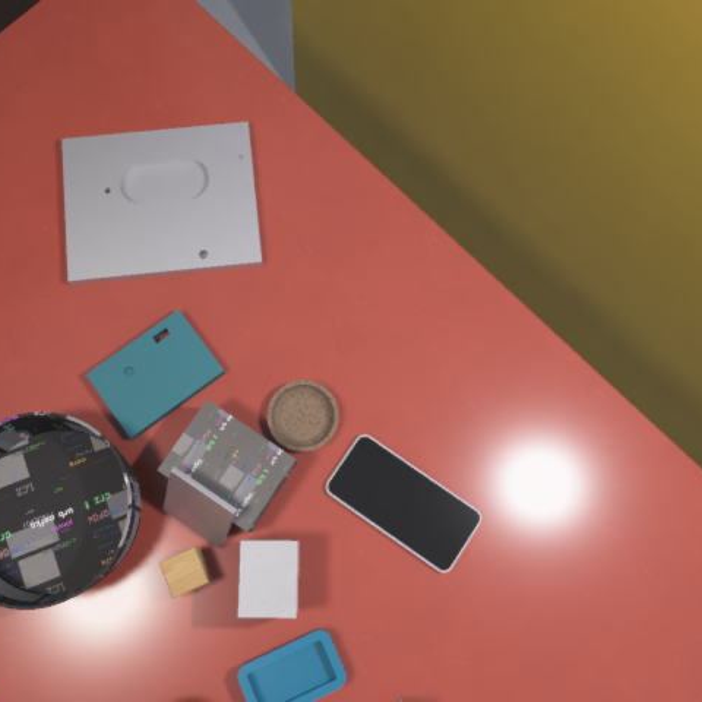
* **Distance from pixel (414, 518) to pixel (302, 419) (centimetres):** 14.4
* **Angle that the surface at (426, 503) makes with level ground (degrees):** 0
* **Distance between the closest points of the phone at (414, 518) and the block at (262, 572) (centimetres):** 5.1
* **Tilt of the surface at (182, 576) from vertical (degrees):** 90
